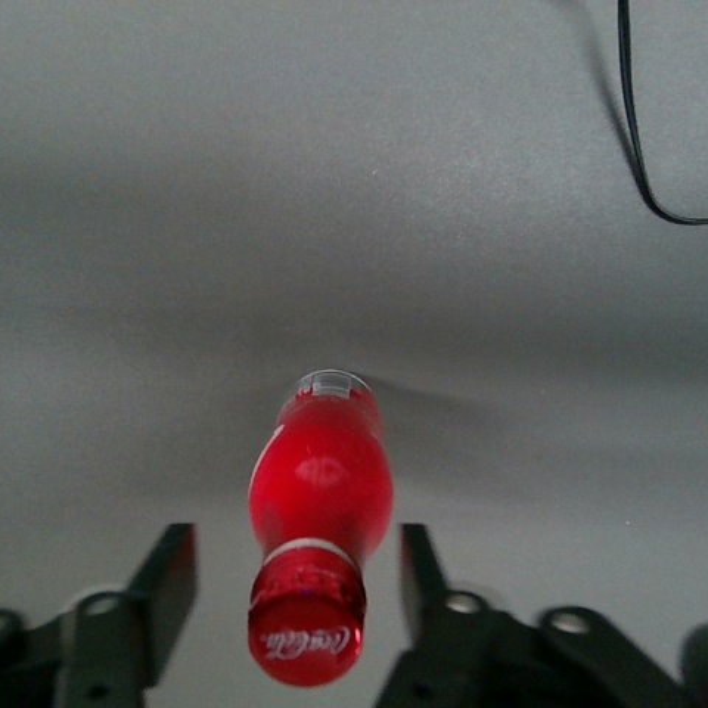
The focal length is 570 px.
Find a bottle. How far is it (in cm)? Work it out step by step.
Position in the image: (319, 496)
Edges: (252, 528), (387, 528)
Apparent size = 387 - 252 = 135 px
Physical size ≈ 4.1 cm
Distance from the camera = focal length · physical size / apparent size = 570 · 4.1 / 135 = 17.3 cm
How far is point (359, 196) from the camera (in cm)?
28.6
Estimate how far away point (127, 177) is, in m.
0.288
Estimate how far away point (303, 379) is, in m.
0.302
